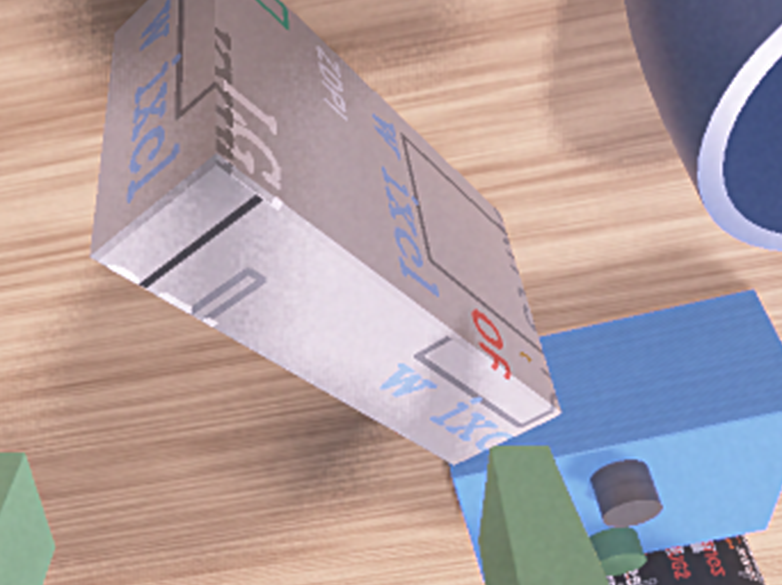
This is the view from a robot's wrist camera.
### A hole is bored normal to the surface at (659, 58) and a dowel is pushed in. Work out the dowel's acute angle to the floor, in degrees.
2°.

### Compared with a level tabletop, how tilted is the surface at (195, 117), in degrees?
90°.

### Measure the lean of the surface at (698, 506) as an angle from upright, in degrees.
90°.

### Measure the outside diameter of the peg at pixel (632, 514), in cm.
1.5 cm.

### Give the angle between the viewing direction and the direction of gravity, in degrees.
50°.

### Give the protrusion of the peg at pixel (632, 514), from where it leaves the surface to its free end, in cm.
1.1 cm.

